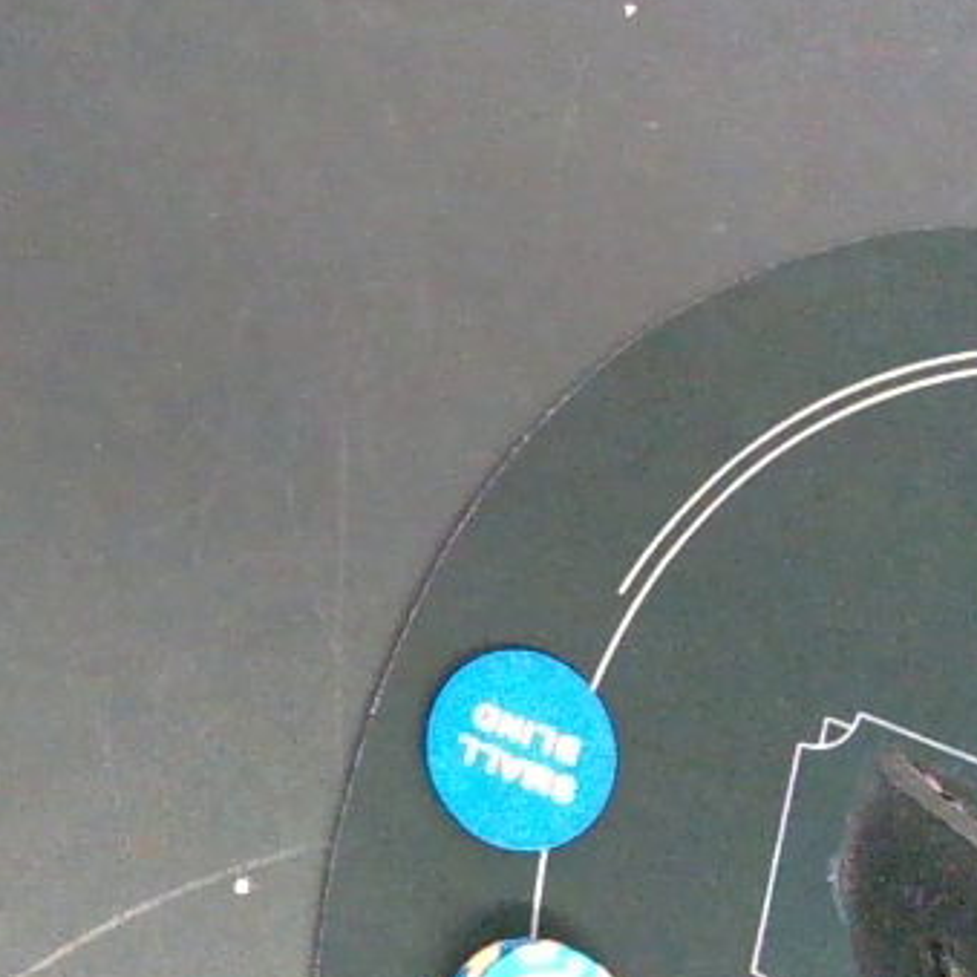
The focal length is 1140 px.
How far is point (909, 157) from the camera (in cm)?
37.5
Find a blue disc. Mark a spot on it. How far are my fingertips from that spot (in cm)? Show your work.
Where the fingertips would meet: pixel (331, 819), depth ≈ 9.6 cm
Blue disc: pixel (523, 736), depth ≈ 28.2 cm
Ahead = object depth - fingertip depth = 28.2 - 9.6 = 18.6 cm
Right of the fingertips ≈ 4.9 cm
Down from the fingertips ≈ 4.3 cm
Total distance = sqrt(ahead^2 + right^2 + down^2) = sqrt(18.6^2 + 4.9^2 + 4.3^2) = 19.7 cm
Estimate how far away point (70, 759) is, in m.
0.27
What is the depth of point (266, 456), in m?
0.31
